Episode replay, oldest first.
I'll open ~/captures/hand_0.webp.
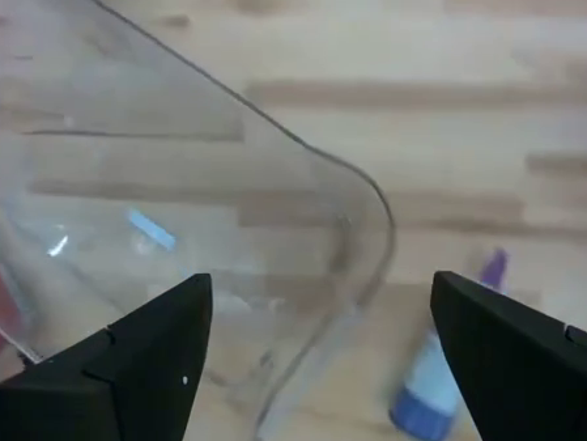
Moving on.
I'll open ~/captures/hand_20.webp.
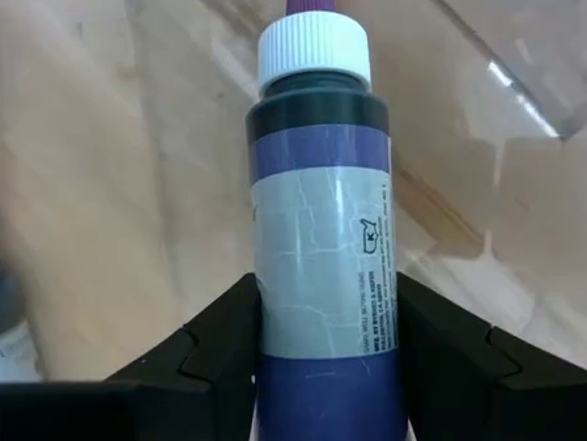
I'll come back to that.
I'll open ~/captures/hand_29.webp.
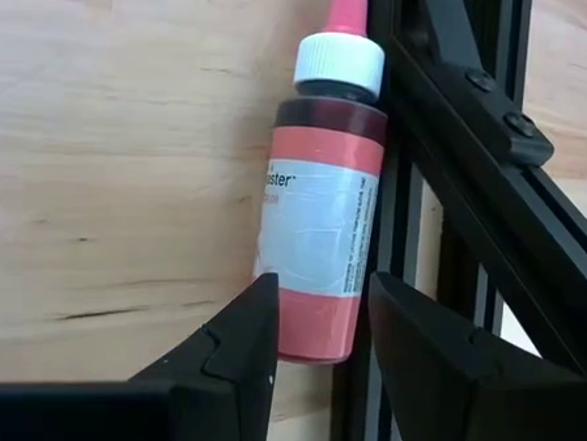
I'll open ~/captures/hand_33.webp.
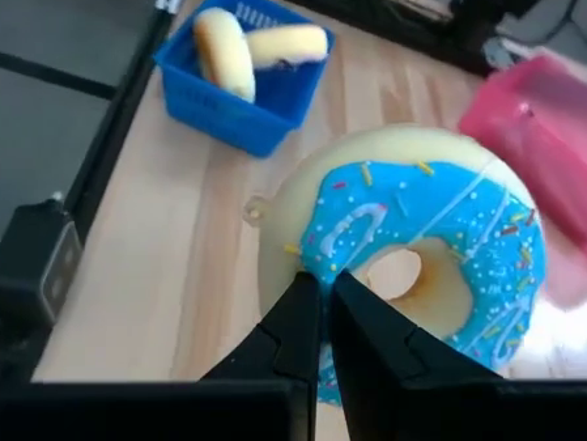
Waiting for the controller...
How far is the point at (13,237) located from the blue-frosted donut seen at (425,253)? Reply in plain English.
It's about 188 millimetres.
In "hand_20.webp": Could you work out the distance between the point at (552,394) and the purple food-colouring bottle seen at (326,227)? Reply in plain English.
Around 48 millimetres, point to point.
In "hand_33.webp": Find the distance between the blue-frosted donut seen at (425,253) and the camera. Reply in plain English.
I'd say 118 millimetres.
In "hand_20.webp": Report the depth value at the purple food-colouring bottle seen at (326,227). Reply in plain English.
Looks like 87 millimetres.
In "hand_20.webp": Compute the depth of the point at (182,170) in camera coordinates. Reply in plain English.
Looks like 148 millimetres.
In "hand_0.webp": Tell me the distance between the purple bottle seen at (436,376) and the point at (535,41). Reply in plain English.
Around 228 millimetres.
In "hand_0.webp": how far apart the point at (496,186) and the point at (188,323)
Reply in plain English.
Best guess: 255 millimetres.
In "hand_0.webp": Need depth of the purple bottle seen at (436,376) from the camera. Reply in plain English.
Maybe 267 millimetres.
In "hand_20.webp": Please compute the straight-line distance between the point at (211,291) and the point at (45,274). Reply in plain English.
About 71 millimetres apart.
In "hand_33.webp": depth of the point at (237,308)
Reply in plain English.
Its depth is about 280 millimetres.
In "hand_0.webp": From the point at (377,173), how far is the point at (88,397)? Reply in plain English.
My estimate is 255 millimetres.
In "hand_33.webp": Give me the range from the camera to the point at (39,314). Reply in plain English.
The depth is 200 millimetres.
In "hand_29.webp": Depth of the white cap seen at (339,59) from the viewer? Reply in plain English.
135 millimetres from the camera.
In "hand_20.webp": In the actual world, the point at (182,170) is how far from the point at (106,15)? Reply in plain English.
Straight line: 55 millimetres.
